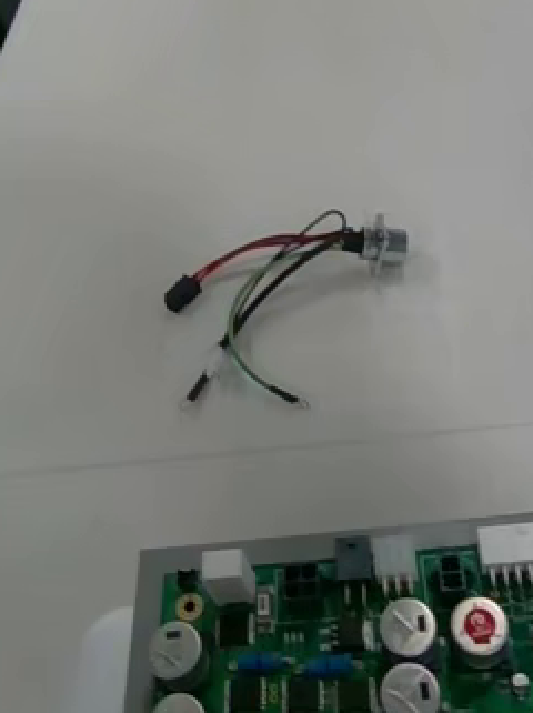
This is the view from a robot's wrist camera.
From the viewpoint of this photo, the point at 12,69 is 84.5 cm away.
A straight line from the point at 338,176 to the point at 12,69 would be 38.7 cm long.
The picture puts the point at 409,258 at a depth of 59.6 cm.
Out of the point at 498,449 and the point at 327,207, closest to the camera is the point at 498,449.
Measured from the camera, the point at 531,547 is 29.9 cm away.
